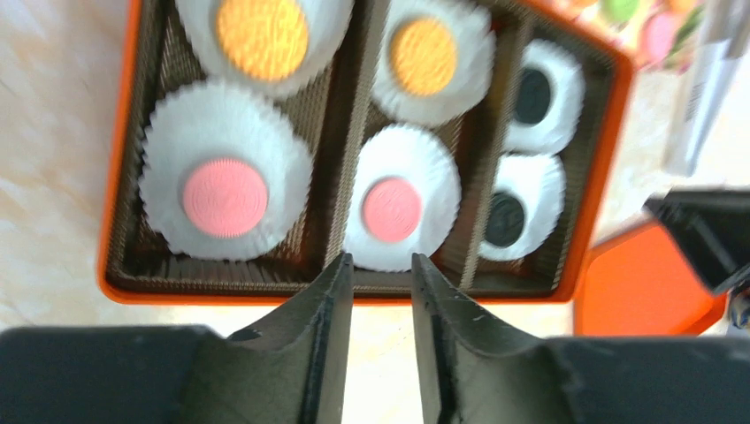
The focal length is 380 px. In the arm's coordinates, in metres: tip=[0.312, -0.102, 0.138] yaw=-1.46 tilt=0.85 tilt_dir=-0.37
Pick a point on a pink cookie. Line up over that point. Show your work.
Pink cookie: at (225, 193)
Going straight down, the gripper lands at: (302, 222)
Error right in the image ≈ -0.045 m
Error up in the image ≈ 0.020 m
Image right, in the arm's axes = (cos(yaw), sin(yaw)) = (cos(-1.46), sin(-1.46)) = (0.111, -0.994)
Image up, in the arm's axes = (-sin(yaw), cos(yaw)) = (0.994, 0.111)
Move = error right · image right + error up · image up = -0.045 · (0.111, -0.994) + 0.020 · (0.994, 0.111) = (0.015, 0.047) m
Target = tip + move = (0.312, -0.102) + (0.015, 0.047) = (0.327, -0.055) m
Length of the move = √(0.015² + 0.047²) = 0.049 m
Lined up already (within 0.02 m)? 0.049 ≥ 0.02, so no
